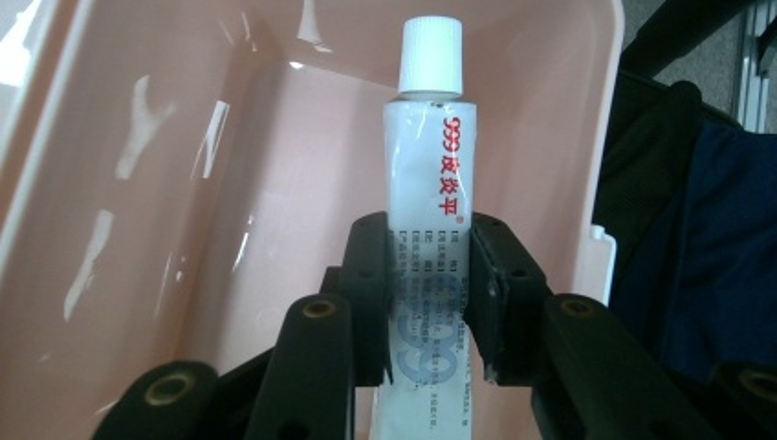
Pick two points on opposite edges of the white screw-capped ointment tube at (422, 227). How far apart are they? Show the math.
Physical size ≈ 1.9 cm
Edges: (389, 227), (468, 229)
Size in the image = √((468 − 389)² + (229 − 227)²) = 79 px
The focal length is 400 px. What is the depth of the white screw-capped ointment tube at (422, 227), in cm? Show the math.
Distance = focal length × physical size ÷ size in the image = 400 × 1.9 ÷ 79 = 9.6 cm
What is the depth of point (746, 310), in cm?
27.1
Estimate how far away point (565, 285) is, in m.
0.124
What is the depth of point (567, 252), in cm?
12.7
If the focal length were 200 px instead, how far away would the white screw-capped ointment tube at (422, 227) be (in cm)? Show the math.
Distance = focal length × physical size ÷ size in the image = 200 × 1.9 ÷ 79 = 4.8 cm
